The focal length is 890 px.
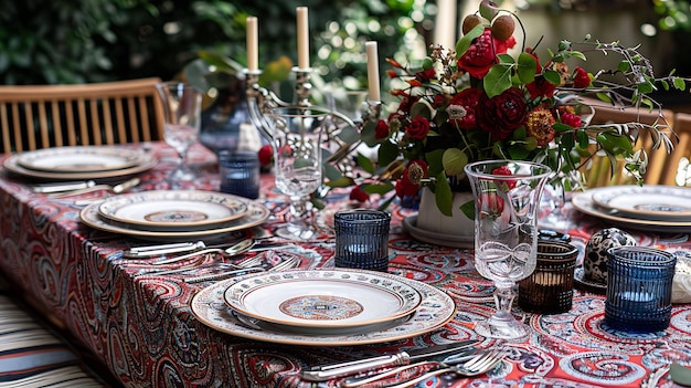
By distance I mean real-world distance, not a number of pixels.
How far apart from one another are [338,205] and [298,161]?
253mm

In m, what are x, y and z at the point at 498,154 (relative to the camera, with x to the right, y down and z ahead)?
(0.22, -0.06, 1.26)

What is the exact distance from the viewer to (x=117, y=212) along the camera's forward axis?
58.4 inches

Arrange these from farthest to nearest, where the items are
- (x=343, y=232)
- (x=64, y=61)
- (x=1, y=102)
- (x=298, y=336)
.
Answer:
(x=64, y=61) > (x=1, y=102) > (x=343, y=232) > (x=298, y=336)

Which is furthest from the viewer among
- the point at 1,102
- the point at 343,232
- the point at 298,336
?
the point at 1,102

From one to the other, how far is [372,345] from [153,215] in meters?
0.65

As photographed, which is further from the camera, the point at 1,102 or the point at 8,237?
the point at 1,102

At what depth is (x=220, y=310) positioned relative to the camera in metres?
1.02

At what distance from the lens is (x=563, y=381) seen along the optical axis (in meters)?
0.87

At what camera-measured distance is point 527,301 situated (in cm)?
109

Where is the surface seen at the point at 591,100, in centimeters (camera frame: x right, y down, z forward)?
(59, -22, 212)

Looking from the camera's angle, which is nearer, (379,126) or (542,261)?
(542,261)

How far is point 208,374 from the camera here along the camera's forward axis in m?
1.01

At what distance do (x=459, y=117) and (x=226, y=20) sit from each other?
8.26 feet

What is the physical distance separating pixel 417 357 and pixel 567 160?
48cm

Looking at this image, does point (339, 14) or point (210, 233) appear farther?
point (339, 14)

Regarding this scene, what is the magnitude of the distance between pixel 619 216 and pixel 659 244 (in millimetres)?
118

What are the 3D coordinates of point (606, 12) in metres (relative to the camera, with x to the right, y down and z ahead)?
(1.25, -0.87, 4.25)

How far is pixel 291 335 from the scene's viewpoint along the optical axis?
37.2 inches

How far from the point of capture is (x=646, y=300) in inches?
39.4

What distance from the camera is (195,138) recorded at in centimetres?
191

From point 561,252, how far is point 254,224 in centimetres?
51

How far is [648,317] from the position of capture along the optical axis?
100 centimetres
